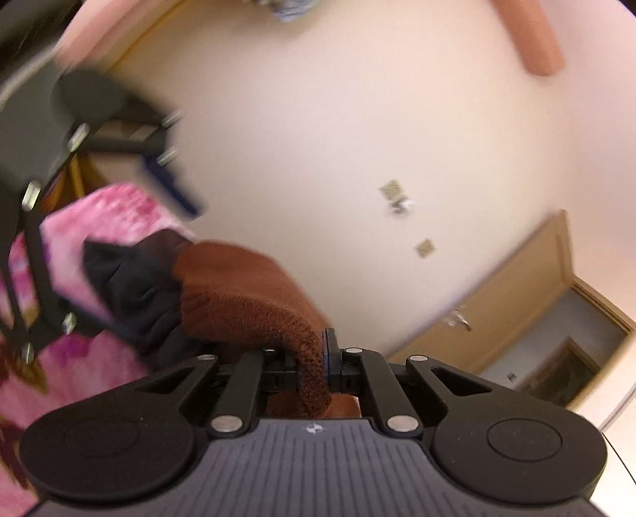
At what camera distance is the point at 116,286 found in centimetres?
21.6

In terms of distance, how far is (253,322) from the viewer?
109 mm

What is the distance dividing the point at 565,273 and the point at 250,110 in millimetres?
2545

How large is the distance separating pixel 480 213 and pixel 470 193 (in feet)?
0.505

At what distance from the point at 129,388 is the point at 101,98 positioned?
0.141 metres

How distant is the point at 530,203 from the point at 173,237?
2027 millimetres

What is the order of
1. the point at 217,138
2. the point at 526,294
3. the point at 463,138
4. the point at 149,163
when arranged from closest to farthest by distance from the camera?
the point at 149,163 → the point at 217,138 → the point at 463,138 → the point at 526,294

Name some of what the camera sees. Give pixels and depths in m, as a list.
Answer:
- pink bedspread (91, 214): 0.260 m
- dark garment (131, 286): 0.229 m

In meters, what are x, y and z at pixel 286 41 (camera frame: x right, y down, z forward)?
(-0.124, -0.958, 0.961)

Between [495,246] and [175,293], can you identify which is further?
[495,246]

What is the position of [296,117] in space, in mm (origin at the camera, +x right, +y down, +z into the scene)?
(-83, -645, 1130)

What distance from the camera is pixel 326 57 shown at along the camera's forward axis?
1024 millimetres

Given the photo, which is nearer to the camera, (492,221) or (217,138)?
(217,138)

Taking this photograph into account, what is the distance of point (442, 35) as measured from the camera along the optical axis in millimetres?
1019

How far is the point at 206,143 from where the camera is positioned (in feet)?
3.635

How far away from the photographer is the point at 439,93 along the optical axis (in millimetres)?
1165

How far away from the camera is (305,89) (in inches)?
42.44

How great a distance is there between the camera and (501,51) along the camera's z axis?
1.066 m
